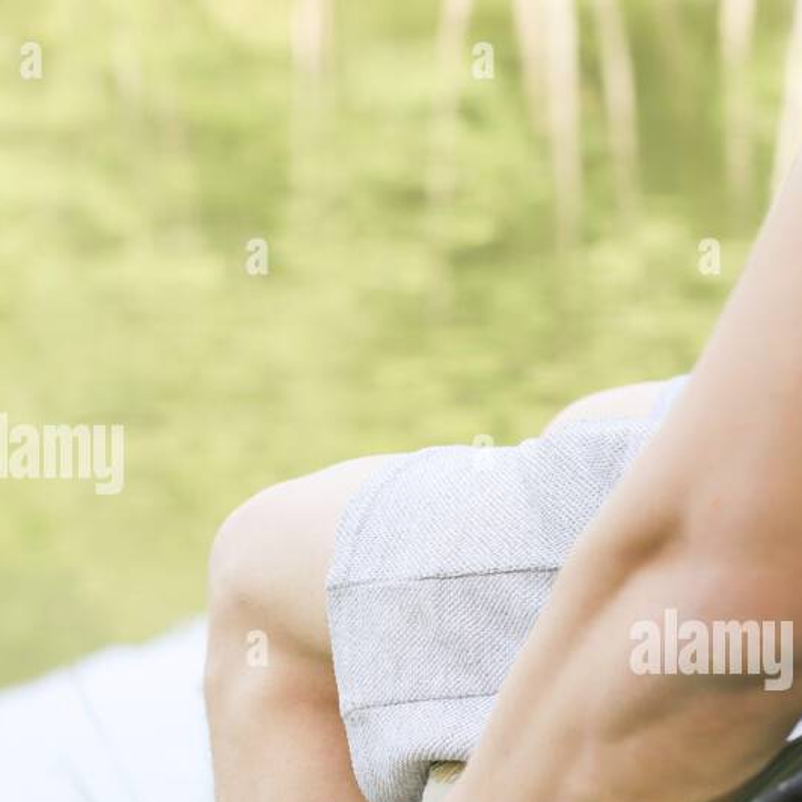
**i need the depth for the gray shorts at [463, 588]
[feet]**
5.0 feet

